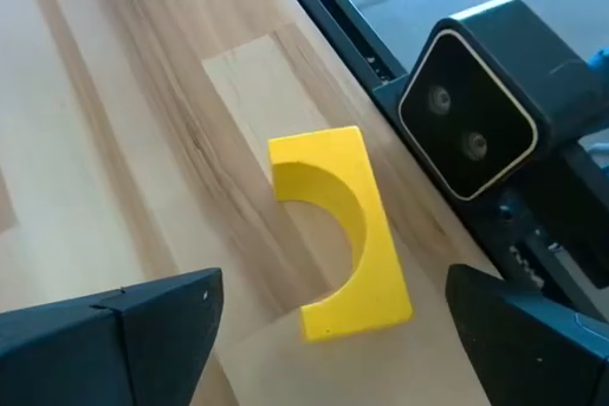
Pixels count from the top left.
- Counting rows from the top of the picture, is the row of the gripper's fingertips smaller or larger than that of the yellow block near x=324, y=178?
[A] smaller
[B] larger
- B
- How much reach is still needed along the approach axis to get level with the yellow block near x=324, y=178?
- 0.8 inches.
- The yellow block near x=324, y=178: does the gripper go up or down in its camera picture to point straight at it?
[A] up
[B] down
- A
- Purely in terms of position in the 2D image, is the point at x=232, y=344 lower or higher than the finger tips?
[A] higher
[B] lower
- B
